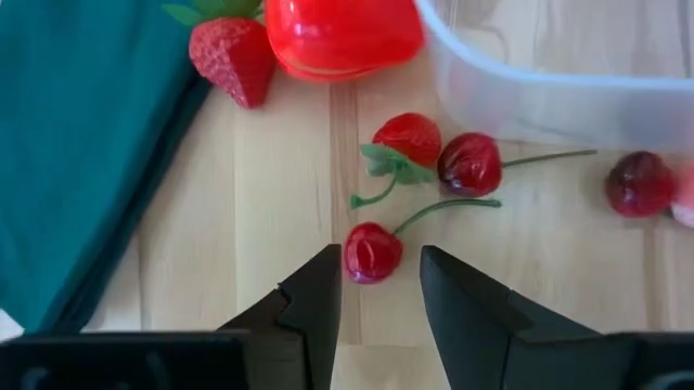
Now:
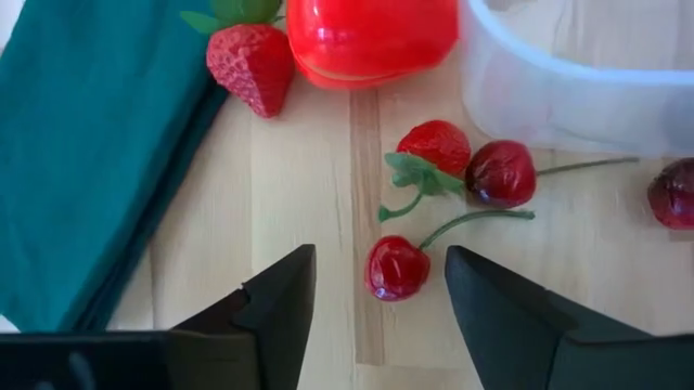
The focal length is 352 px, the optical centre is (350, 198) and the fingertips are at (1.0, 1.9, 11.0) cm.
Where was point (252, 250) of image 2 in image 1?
[235, 238]
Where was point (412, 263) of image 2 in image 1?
[386, 248]
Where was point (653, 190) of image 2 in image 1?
[608, 180]
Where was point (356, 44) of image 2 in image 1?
[332, 40]
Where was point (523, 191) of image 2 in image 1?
[489, 181]
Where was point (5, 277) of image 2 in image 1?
out of view
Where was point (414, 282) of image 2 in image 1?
[387, 265]
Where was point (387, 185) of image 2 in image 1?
[364, 174]
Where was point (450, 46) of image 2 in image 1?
[419, 44]
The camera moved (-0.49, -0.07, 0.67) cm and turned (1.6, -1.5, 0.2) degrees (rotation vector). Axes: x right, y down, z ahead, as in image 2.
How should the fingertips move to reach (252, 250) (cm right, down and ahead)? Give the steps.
Match in image 1: (235, 238)
Lens distortion: small
With the camera's turn undone = (235, 238) rotated by (-1.6, 1.5, -0.2) degrees = (245, 248)
Shift in x = 245 - 252 = -7 px, too small to triangulate
Depth ≈ 14.9 cm
Right of the camera = (x - centre x) × depth / focal length = (252 - 350) × 14.9 / 352 = -4.1 cm
Down from the camera = (y - centre y) × depth / focal length = (250 - 198) × 14.9 / 352 = 2.2 cm
Offset = (right, down, depth) - fingertips = (-4.1, 2.2, 14.9) - (1.0, 1.9, 11.0) = (-5.1, 0.3, 3.9) cm
Is that point where the fingertips would close? no
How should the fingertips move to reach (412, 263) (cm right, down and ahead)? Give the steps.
Match in image 1: (386, 248)
Lens distortion: small
With the camera's turn undone = (386, 248) rotated by (-1.6, 1.5, -0.2) degrees = (396, 258)
Shift in x = 396 - 412 = -16 px
Pixels from centre = 396 - 350 = 46 px
Depth = (focal length × move right - pixels from centre × move ahead) / shift = (352 × (-0.49) - 46 × 0.67) / (-16) = (-172.48 - 30.82) / (-16) = -203.3 / (-16) = 12.7 cm
Right of the camera = (x - centre x) × depth / focal length = (412 - 350) × 12.7 / 352 = 2.2 cm
Down from the camera = (y - centre y) × depth / focal length = (263 - 198) × 12.7 / 352 = 2.3 cm
Offset = (right, down, depth) - fingertips = (2.2, 2.3, 12.7) - (1.0, 1.9, 11.0) = (1.2, 0.4, 1.7) cm
Is that point where the fingertips would close? maybe
